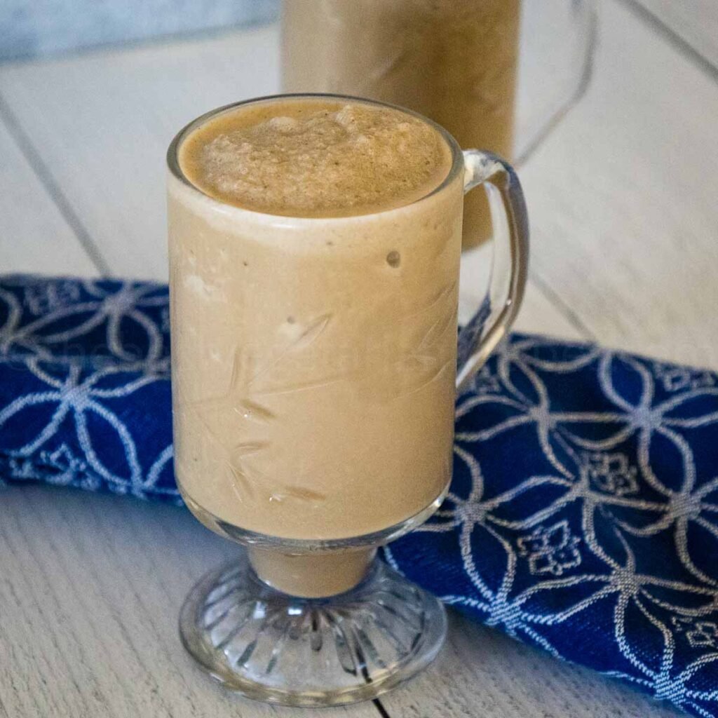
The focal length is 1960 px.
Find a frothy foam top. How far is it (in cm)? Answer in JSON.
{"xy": [317, 157], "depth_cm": 47.7}
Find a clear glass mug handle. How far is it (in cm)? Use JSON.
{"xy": [501, 263], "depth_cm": 55.7}
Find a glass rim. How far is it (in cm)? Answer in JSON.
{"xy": [280, 97], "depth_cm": 51.6}
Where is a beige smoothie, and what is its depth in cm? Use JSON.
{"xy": [312, 320], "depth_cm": 47.1}
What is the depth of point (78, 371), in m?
0.590
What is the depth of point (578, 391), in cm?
63.1
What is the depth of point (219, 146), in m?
0.487
